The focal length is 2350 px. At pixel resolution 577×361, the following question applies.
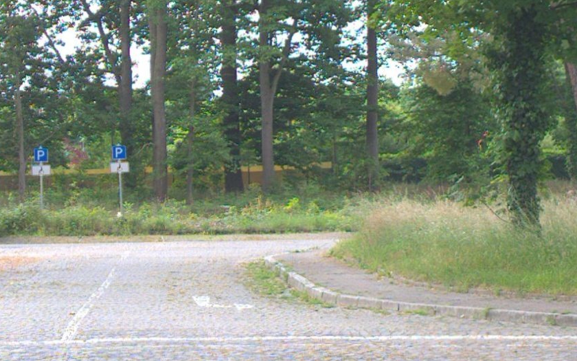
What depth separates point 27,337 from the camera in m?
23.9

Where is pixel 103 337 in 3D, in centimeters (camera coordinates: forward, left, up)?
(2382, 188, -158)

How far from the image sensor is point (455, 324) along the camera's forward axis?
1032 inches

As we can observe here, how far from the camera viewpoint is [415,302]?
29.5 metres

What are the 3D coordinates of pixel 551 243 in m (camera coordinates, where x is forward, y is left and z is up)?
(31.04, -3.43, -0.82)

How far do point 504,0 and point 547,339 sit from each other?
9775 mm

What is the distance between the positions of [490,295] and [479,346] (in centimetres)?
790

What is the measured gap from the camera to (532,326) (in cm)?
2639

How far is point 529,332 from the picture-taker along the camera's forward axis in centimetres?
2422

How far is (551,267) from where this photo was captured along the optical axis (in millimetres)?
30444

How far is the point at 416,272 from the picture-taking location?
3570cm

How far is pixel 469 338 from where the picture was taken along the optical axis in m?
23.3

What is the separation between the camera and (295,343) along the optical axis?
22475 mm

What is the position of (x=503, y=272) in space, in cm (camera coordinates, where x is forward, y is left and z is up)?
(3090, -281, -119)
